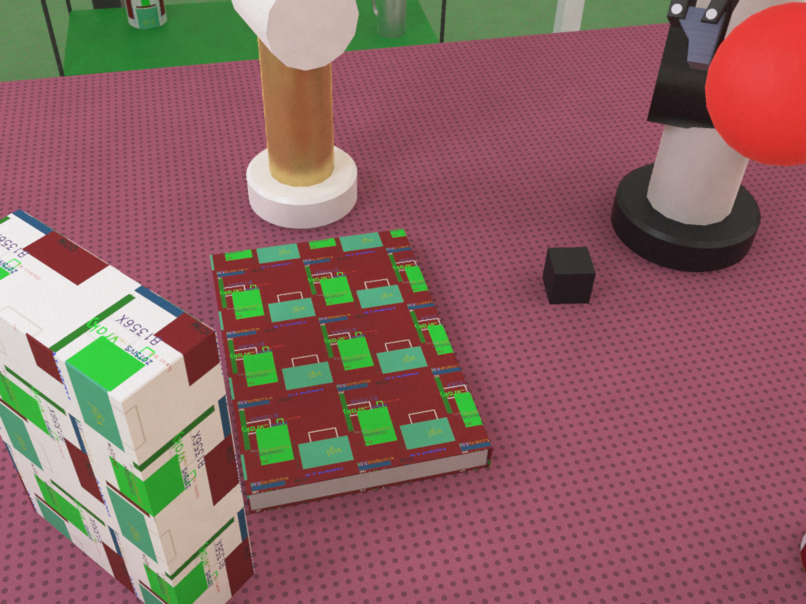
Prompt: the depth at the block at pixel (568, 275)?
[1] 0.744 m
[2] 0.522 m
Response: 1

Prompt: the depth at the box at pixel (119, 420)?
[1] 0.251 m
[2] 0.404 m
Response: 2

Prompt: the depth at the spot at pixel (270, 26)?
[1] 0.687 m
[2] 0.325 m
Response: 1

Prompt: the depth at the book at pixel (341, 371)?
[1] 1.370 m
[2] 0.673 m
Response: 2

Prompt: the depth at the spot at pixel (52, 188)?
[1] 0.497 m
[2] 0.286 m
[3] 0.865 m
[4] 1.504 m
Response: 3

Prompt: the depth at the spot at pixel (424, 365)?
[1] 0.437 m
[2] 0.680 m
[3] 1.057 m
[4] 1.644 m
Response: 2

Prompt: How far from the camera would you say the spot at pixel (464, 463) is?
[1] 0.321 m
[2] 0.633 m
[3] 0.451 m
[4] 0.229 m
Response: 2

